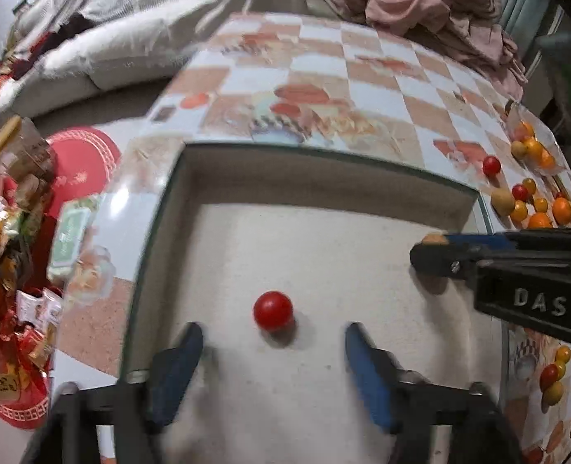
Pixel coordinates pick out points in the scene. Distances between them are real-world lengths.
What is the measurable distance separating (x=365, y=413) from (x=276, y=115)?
0.229 meters

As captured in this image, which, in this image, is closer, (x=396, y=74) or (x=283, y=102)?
(x=283, y=102)

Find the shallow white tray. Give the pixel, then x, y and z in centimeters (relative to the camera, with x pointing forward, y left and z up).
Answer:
(321, 172), at (15.8, -2.3, 3.8)

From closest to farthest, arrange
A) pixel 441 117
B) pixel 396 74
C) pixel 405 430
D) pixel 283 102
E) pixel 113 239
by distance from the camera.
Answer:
pixel 405 430, pixel 113 239, pixel 283 102, pixel 441 117, pixel 396 74

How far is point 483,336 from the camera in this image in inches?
4.54

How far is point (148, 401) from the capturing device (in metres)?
0.059

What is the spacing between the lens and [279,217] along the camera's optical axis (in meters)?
0.159

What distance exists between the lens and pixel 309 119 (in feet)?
0.679

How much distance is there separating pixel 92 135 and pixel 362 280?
0.669m

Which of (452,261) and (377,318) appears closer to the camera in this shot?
(452,261)

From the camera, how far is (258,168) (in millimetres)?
158

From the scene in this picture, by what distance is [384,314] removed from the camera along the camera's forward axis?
0.135 meters

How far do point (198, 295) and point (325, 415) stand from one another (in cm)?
9.7

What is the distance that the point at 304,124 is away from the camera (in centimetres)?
20.3

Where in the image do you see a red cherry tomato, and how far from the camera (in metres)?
[272, 311], 0.113 metres

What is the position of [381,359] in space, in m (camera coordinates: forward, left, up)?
(0.082, -0.037, -0.047)

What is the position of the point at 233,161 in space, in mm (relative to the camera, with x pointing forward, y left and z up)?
(153, 32, 44)

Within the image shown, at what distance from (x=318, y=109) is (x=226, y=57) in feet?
0.500

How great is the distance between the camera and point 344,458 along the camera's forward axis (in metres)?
0.094
